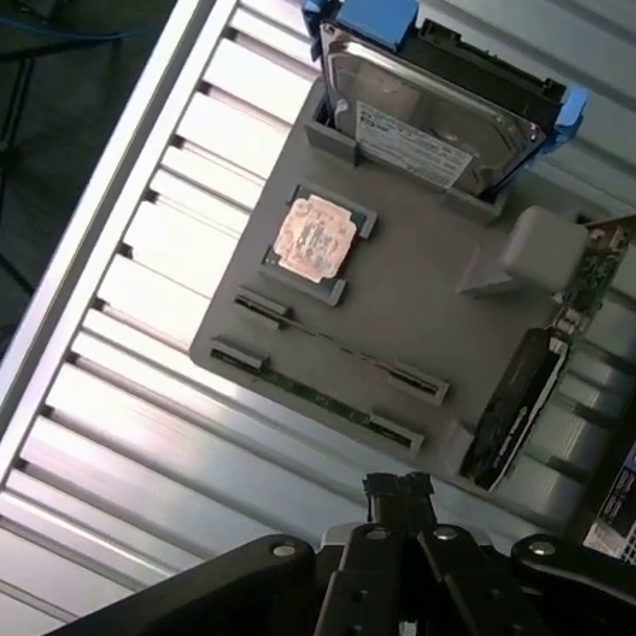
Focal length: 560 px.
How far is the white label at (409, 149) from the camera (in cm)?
29.7
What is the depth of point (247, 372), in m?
0.337
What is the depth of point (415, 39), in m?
0.216
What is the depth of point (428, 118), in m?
0.247
